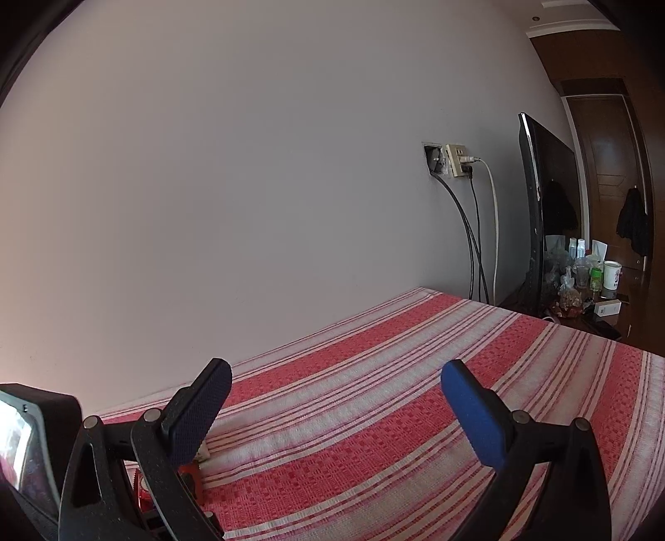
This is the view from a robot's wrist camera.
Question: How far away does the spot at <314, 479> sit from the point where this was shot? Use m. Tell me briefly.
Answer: Maybe 0.172 m.

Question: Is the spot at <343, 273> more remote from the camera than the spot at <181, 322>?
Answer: yes

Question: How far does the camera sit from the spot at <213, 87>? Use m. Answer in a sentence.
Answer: It's roughly 0.276 m from the lens.

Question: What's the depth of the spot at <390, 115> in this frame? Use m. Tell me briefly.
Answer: Maybe 0.438 m.

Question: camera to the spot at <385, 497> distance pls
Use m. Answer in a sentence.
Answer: I'd say 0.142 m.

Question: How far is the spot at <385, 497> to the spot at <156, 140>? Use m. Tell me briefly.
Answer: Approximately 0.489 m.

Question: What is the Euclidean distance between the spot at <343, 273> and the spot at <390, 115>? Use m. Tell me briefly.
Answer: Somewhere around 0.347 m.

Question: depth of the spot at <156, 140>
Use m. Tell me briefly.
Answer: Around 0.258 m.

